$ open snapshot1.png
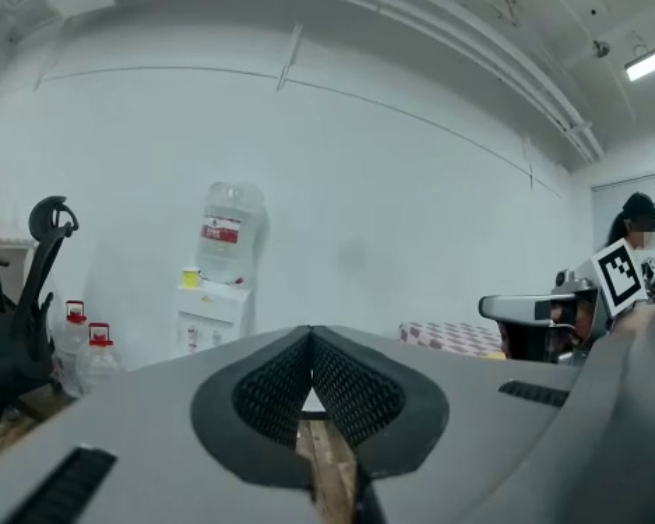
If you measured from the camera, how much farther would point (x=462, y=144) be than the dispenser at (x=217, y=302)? 0.57 meters.
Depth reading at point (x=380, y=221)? 1.23 meters.
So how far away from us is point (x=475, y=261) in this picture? 1.44 meters.
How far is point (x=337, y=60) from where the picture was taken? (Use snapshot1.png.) 1.08 meters.
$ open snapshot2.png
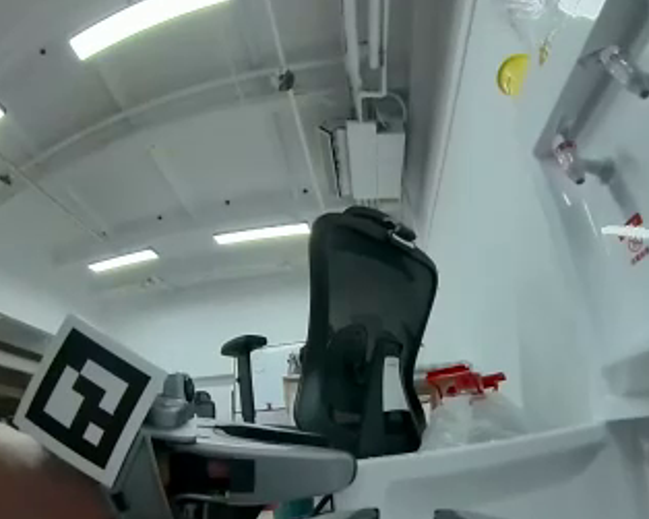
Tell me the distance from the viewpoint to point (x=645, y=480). 0.15 meters.
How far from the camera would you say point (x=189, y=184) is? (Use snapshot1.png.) 0.97 meters.
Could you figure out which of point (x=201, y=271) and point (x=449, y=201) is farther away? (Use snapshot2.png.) Point (x=201, y=271).
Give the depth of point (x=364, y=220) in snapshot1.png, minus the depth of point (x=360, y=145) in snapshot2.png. -1.66 meters.
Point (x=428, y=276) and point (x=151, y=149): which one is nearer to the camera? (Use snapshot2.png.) Point (x=428, y=276).
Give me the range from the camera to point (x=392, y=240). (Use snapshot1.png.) 1.26 meters.
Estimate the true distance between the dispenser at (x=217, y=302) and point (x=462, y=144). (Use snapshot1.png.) 1.95 meters.
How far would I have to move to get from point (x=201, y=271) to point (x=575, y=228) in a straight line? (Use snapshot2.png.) 5.46 meters.
